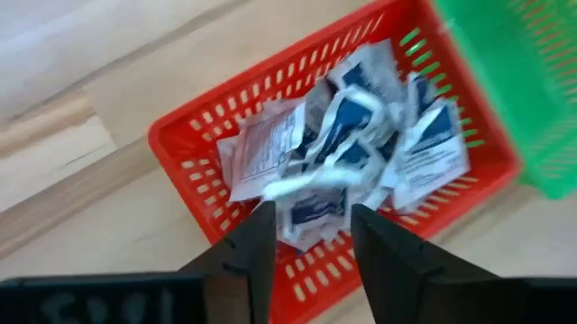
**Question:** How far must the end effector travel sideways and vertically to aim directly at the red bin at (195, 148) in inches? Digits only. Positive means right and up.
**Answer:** -2.5, 0.3

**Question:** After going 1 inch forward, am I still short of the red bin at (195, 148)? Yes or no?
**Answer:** yes

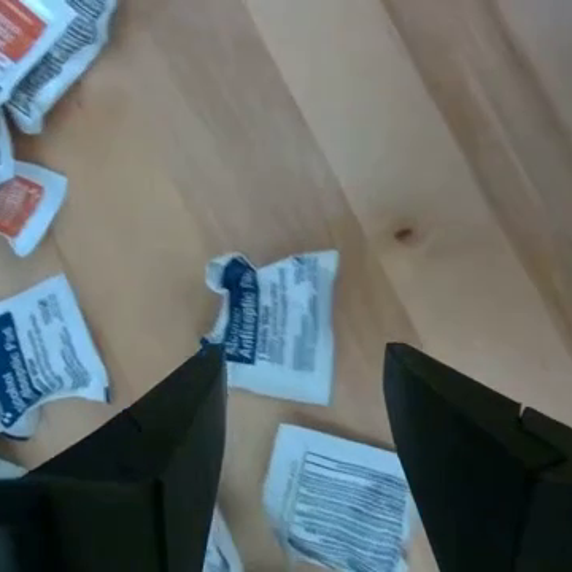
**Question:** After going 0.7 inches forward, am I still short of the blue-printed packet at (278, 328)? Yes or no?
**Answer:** yes

